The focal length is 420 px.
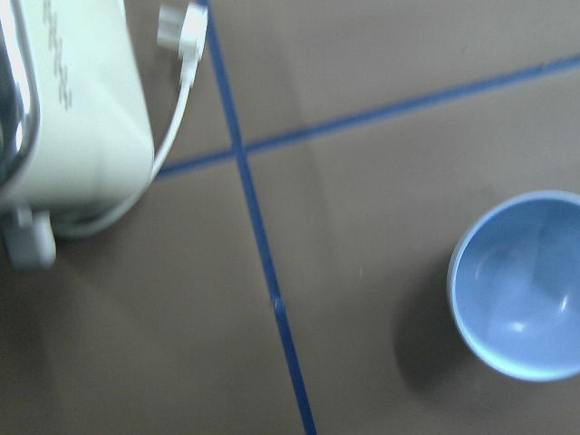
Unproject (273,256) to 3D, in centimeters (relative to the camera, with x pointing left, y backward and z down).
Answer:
(1.5, -36.3, 3.1)

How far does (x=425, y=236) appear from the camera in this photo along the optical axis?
1.175 ft

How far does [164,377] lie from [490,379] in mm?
281

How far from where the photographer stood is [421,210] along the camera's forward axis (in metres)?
0.36

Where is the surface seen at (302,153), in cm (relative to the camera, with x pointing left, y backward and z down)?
(-1.0, -36.0, -5.7)

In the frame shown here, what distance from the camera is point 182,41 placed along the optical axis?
1.108ft

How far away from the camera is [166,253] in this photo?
1.200ft

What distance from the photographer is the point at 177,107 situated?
1.160ft

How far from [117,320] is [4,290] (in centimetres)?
10.5

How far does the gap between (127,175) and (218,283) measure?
12.1 cm

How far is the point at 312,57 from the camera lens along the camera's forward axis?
1.169ft

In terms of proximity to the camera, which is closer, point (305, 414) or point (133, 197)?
point (133, 197)

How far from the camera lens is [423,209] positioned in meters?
0.36

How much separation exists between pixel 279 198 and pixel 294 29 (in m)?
0.14

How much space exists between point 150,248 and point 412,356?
0.24 metres

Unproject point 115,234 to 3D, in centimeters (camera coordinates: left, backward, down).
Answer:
(15.2, -36.7, 1.2)

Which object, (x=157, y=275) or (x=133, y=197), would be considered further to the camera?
(x=157, y=275)

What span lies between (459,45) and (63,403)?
0.46m

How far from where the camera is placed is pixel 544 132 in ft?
1.16

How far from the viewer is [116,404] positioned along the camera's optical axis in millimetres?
371
